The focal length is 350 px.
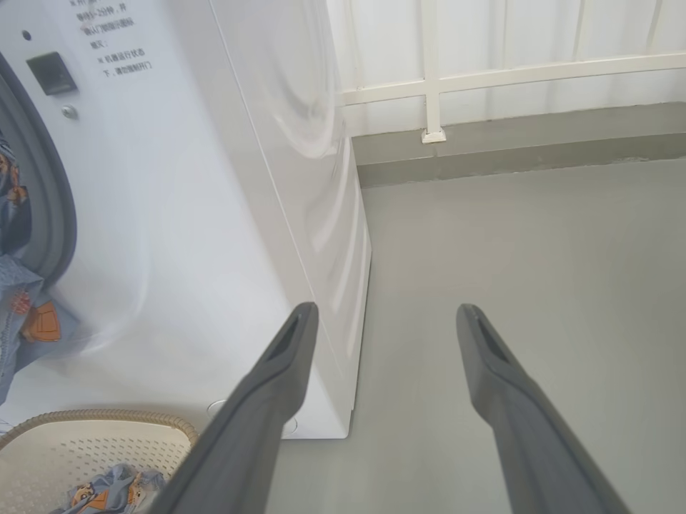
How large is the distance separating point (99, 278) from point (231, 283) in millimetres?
133

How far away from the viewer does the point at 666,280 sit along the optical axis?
0.514m

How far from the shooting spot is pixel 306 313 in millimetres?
94

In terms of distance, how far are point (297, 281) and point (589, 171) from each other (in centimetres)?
86.0

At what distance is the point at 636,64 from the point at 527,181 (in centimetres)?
39.1

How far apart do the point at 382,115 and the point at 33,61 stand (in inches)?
34.20

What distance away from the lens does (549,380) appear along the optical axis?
43.9cm

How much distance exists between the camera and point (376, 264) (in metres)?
0.709

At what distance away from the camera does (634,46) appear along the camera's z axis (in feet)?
2.546

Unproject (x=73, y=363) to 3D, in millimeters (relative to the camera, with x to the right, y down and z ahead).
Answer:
(-280, 112, 381)

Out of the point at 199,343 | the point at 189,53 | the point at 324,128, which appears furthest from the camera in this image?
the point at 324,128

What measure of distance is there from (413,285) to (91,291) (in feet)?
1.553

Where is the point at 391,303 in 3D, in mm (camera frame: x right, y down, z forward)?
(86, 84, 615)

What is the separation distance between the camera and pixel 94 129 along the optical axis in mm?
227

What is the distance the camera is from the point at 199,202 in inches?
9.10

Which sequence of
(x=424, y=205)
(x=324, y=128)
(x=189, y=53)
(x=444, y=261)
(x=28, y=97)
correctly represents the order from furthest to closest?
(x=424, y=205) > (x=444, y=261) > (x=324, y=128) > (x=28, y=97) > (x=189, y=53)

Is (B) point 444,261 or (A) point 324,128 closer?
(A) point 324,128

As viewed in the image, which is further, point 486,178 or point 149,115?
point 486,178

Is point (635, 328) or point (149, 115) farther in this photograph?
point (635, 328)

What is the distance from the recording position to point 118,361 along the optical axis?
1.202ft

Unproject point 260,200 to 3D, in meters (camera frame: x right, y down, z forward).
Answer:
(-0.057, -0.039, 0.249)

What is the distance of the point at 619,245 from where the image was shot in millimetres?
600

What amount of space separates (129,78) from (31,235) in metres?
0.190
